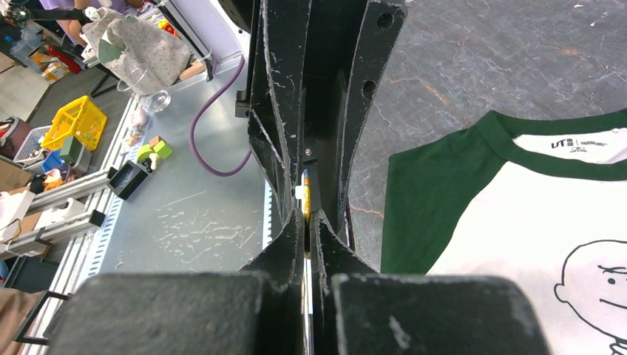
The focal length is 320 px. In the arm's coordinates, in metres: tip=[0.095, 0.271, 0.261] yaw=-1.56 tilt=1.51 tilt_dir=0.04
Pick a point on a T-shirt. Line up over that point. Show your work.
T-shirt: at (506, 199)
Going straight down, the gripper lands at: (398, 319)
Error right in the image ≈ 0.137 m
Error up in the image ≈ 0.113 m
Image right, in the arm's axes = (cos(yaw), sin(yaw)) = (cos(-1.56), sin(-1.56)) = (0.011, -1.000)
Image up, in the arm's axes = (-sin(yaw), cos(yaw)) = (1.000, 0.011)
Move = error right * image right + error up * image up = 0.137 * (0.011, -1.000) + 0.113 * (1.000, 0.011) = (0.115, -0.136) m
Goal = tip + move = (0.095, 0.271) + (0.115, -0.136) = (0.210, 0.135) m
Length of the move = sqrt(0.115^2 + (-0.136)^2) = 0.178 m
Lined up before the move (within 0.02 m)? 0.178 >= 0.02, so no
